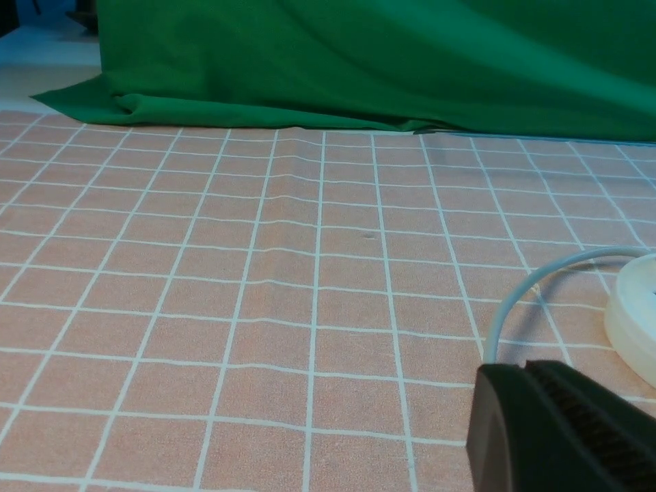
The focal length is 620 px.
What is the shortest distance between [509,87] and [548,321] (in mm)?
315

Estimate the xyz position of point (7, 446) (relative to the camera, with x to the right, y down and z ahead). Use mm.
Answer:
(-151, 95, 282)

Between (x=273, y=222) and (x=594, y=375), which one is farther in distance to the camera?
(x=273, y=222)

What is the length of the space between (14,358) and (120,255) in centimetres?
11.1

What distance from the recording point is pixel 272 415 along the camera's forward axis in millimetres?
311

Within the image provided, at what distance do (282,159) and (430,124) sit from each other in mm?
173

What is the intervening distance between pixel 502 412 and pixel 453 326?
289mm

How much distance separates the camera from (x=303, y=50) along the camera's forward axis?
2.060ft

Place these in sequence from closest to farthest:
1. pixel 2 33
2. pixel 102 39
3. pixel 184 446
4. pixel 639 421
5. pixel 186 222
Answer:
pixel 639 421
pixel 184 446
pixel 186 222
pixel 102 39
pixel 2 33

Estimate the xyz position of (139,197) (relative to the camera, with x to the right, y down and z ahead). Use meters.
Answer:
(-0.155, -0.040, 0.497)

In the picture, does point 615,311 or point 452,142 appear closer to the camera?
point 615,311

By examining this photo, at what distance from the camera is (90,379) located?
0.322 metres

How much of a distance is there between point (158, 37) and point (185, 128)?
9.4 cm

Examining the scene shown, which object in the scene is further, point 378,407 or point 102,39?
point 102,39

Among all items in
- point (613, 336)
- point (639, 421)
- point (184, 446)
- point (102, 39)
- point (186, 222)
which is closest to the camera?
point (639, 421)

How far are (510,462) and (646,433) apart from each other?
0.067ft

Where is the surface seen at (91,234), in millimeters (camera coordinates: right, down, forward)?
(-174, -8, 445)

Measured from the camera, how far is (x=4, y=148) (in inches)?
22.01

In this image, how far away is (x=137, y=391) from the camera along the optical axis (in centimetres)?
31.8

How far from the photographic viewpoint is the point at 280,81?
2.093 feet

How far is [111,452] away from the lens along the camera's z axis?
284 millimetres

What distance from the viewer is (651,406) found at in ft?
1.102

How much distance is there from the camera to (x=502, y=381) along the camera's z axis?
109mm
